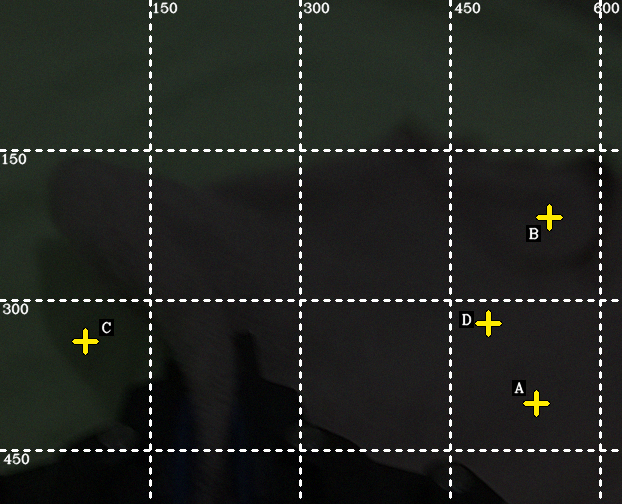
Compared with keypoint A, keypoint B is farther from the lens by 0.05 m.
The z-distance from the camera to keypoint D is 0.19 m.
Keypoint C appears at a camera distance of 0.14 m.
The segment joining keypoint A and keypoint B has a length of 0.10 m.
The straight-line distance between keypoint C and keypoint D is 0.15 m.
